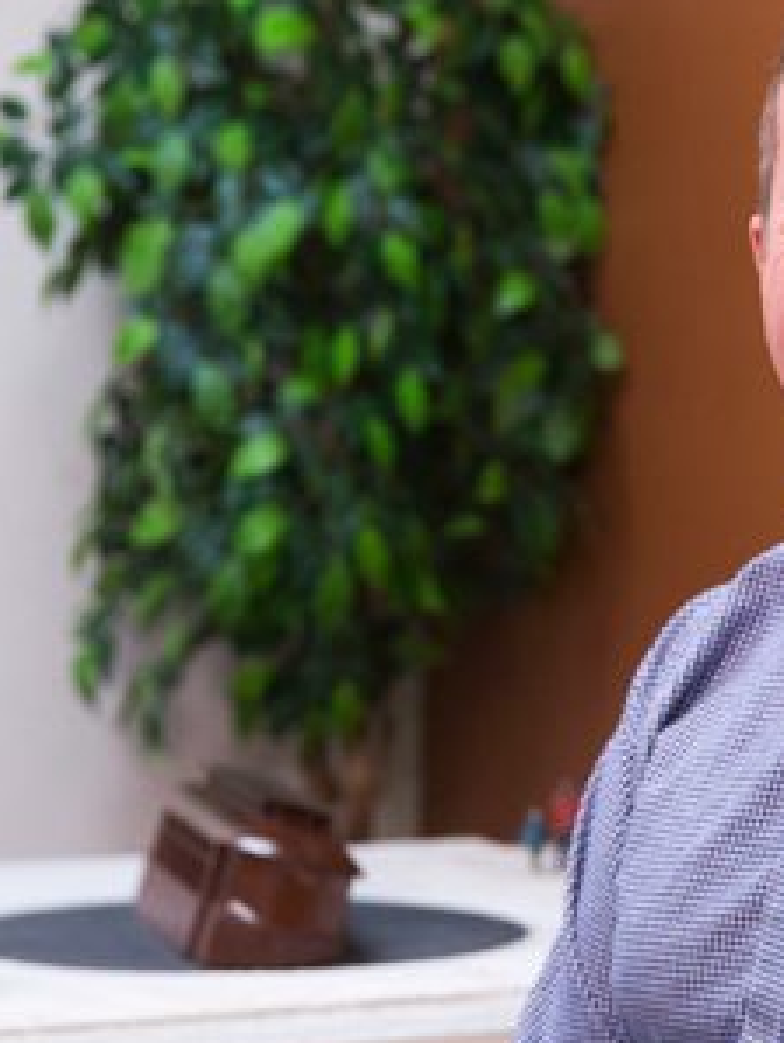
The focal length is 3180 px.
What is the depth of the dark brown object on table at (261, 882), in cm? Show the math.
Opposite edges: (143, 871), (356, 871)
Actual span ~ 16.2 cm
Apparent span = 356 - 143 = 213 px
Distance from the camera = focal length * actual span / apparent span = 3180 * 16.2 / 213 = 241.9 cm
